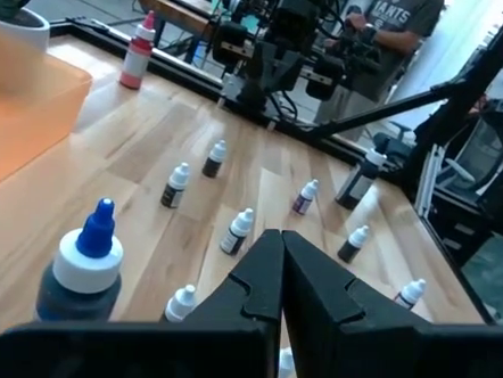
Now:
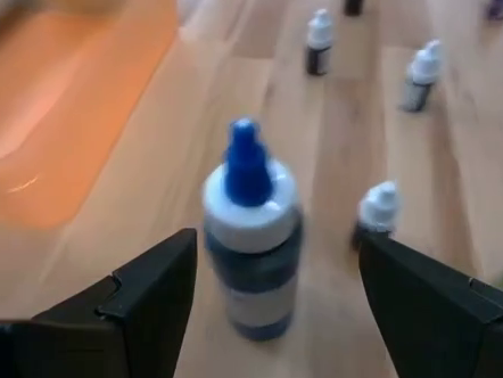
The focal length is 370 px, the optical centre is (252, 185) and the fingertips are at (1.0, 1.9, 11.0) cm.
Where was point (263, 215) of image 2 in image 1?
[97, 264]
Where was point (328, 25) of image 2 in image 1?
[186, 175]
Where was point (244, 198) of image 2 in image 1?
[88, 250]
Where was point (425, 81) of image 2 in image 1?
[239, 234]
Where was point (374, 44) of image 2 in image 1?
[217, 201]
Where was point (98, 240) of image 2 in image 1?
out of view
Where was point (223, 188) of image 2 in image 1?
[77, 239]
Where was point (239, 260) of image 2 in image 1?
[63, 295]
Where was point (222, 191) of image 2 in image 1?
[75, 241]
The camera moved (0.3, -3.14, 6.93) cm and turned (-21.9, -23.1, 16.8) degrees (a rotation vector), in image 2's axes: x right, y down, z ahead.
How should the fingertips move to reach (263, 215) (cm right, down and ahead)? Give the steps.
Same point in image 1: (97, 264)
Lens distortion: small
Corrected for the turn = (97, 264) rotated by (21.9, 23.1, -16.8) degrees = (262, 137)
Disparity in y = 137 - 215 = -78 px
Pixels from centre = 137 - 185 = -48 px
Depth = (focal length * move down - pixels from centre * move ahead) / disparity = (370 * (-3.14) - (-48) * 6.93) / (-78) = (-1161.8 - (-332.64)) / (-78) = -829.16 / (-78) = 10.6 cm
Right of the camera = (x - centre x) * depth / focal length = (263 - 252) * 10.6 / 370 = 0.3 cm
Down from the camera = (y - centre y) * depth / focal length = (215 - 185) * 10.6 / 370 = 0.9 cm
Offset = (right, down, depth) - fingertips = (0.3, 0.9, 10.6) - (1.0, 1.9, 11.0) = (-0.7, -1.0, -0.4) cm
Is that point where the fingertips would close? maybe
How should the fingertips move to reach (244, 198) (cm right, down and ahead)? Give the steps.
Same point in image 1: (88, 250)
Lens distortion: small
Corrected for the turn = (88, 250) rotated by (21.9, 23.1, -16.8) degrees = (250, 127)
Disparity in y = 127 - 198 = -71 px
Pixels from centre = 127 - 185 = -58 px
Depth = (focal length * move down - pixels from centre * move ahead) / disparity = (370 * (-3.14) - (-58) * 6.93) / (-71) = (-1161.8 - (-401.94)) / (-71) = -759.86 / (-71) = 10.7 cm
Right of the camera = (x - centre x) * depth / focal length = (244 - 252) * 10.7 / 370 = -0.2 cm
Down from the camera = (y - centre y) * depth / focal length = (198 - 185) * 10.7 / 370 = 0.4 cm
Offset = (right, down, depth) - fingertips = (-0.2, 0.4, 10.7) - (1.0, 1.9, 11.0) = (-1.2, -1.5, -0.3) cm
Is that point where the fingertips would close? maybe
